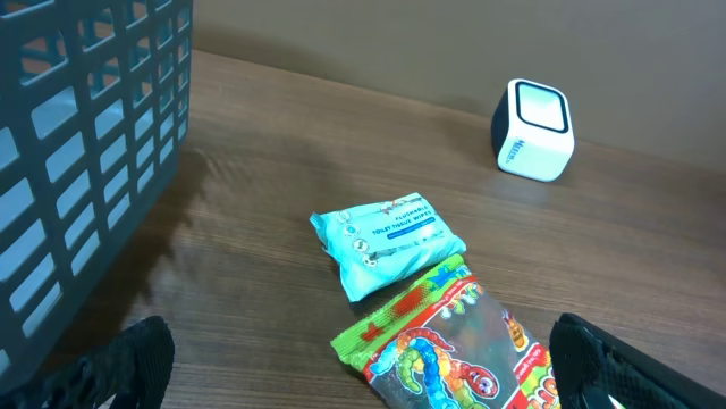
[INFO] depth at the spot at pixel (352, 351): 23.7 cm
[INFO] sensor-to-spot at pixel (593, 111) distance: 60.1 cm
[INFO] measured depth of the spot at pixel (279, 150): 41.0 cm
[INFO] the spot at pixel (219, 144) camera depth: 39.4 cm
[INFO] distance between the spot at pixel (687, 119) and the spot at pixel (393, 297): 63.4 cm
